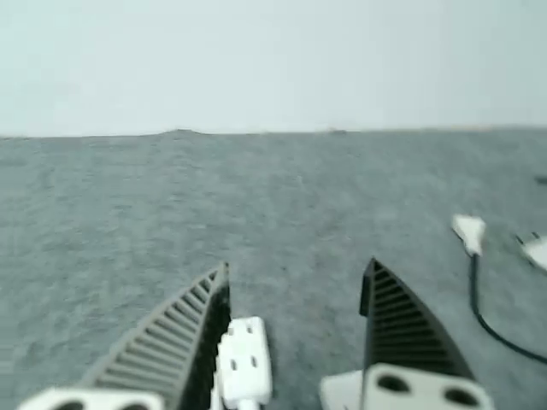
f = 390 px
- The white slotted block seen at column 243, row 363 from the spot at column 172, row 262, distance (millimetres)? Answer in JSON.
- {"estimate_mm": 114}
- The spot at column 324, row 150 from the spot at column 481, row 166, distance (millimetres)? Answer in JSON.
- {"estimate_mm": 168}
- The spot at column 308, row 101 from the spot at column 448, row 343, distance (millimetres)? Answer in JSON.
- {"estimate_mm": 397}
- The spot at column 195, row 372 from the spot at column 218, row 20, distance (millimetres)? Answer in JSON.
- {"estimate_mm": 380}
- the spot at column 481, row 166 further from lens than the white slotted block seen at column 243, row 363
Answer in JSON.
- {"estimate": true}
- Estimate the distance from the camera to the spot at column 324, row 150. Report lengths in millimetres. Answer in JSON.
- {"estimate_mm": 438}
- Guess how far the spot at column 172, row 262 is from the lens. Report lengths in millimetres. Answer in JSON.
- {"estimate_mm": 307}
